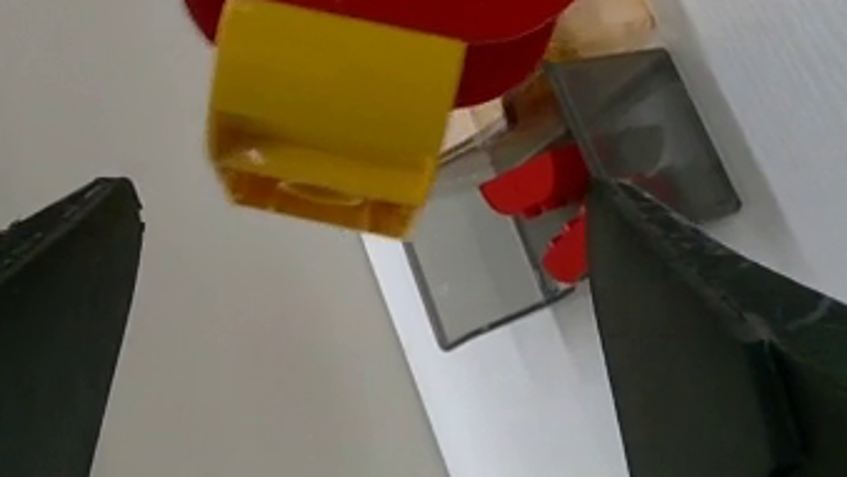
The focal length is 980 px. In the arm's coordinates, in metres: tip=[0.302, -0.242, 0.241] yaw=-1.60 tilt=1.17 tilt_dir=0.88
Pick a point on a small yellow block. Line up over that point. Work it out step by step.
Small yellow block: pixel (331, 106)
Spot straight below the gripper: (353, 202)
Offset right in the picture: about 0.012 m, ignoring height (the point only appears left of the landing spot because of the viewpoint)
Offset up in the picture: about 0.020 m
Picture right, in the arm's axes = (cos(yaw), sin(yaw)) = (cos(-1.60), sin(-1.60)) = (-0.029, -1.000)
Picture up, in the arm's axes = (-sin(yaw), cos(yaw)) = (1.000, -0.029)
Move = offset right * picture right + offset up * picture up = 0.012 * (-0.029, -1.000) + 0.020 * (1.000, -0.029) = (0.020, -0.013) m
New position = tip + move = (0.302, -0.242) + (0.020, -0.013) = (0.322, -0.255) m
Distance to move = sqrt(0.020^2 + (-0.013)^2) = 0.024 m
Lined up before moving (within 0.02 m)? 0.024 >= 0.02, so no
